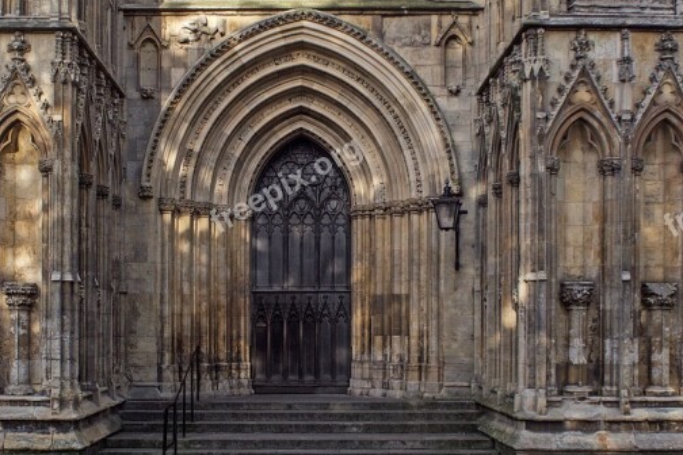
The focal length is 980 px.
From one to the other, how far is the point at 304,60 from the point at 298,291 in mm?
3681

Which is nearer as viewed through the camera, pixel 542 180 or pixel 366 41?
pixel 542 180

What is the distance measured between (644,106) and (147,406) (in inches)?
310

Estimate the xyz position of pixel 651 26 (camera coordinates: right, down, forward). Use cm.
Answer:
(381, -248, 1213)

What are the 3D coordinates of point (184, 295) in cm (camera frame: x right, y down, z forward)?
(-236, 103, 1470)

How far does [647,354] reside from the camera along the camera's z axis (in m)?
12.2

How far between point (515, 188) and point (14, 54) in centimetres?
649

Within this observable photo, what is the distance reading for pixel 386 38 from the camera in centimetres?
1478

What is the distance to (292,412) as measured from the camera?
1361cm

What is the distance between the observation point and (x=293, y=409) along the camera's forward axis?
13716 millimetres

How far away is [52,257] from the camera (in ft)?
38.4

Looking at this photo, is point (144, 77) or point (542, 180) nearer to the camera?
point (542, 180)

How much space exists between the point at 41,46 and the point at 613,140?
710 cm

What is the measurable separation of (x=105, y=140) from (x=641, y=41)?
714cm

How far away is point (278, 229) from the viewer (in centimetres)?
1581

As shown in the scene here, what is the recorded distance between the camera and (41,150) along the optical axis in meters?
11.9

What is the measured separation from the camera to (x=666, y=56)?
1214 cm

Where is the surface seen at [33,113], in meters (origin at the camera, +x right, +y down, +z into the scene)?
(-3.76, -1.40, 11.82)

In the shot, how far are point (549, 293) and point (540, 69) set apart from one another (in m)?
2.72

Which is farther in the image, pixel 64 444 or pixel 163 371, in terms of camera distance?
pixel 163 371

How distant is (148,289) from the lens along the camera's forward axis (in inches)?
572
